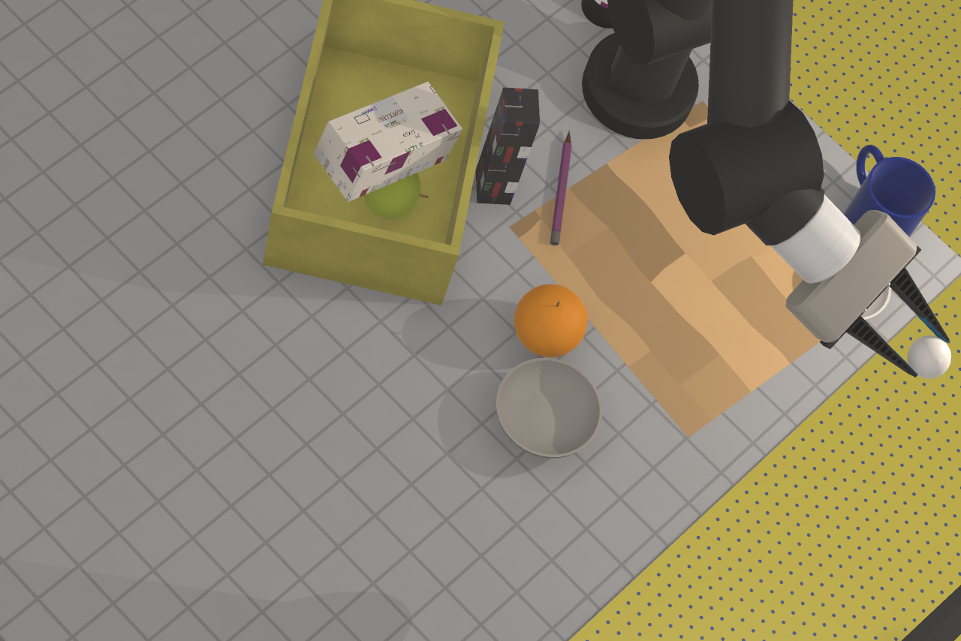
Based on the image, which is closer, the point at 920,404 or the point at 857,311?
the point at 857,311

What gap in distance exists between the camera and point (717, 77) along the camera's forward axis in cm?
216.3

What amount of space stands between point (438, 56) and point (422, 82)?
39mm

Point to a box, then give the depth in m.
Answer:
(507, 145), 2.452 m

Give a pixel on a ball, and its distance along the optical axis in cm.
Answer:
[929,356], 224.4 cm

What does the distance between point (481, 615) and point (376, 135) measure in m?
0.515

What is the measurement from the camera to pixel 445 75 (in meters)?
2.629

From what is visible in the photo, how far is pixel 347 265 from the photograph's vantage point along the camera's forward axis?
2.458 metres

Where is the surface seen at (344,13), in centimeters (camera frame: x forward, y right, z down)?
(255.5, -15.1, -34.2)

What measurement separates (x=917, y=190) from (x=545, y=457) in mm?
548

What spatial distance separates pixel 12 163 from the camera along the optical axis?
2493 mm

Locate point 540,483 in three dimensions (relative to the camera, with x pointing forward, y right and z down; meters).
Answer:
(2.432, 0.063, 0.173)

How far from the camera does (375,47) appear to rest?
8.544ft

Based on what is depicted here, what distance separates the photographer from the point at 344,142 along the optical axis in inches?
94.67

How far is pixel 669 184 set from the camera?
2.619m

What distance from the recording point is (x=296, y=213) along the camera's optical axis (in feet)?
7.833

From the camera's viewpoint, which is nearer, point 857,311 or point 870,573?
point 857,311

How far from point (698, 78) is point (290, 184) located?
51.0 cm

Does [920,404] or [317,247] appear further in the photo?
[920,404]
